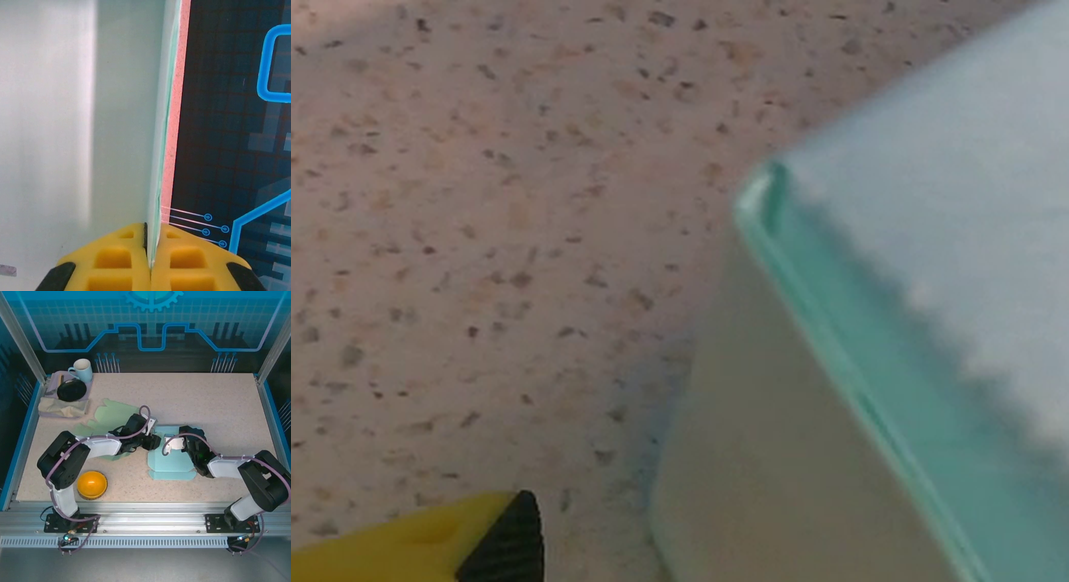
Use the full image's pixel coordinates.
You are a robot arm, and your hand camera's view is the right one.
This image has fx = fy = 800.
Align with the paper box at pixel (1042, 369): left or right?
right
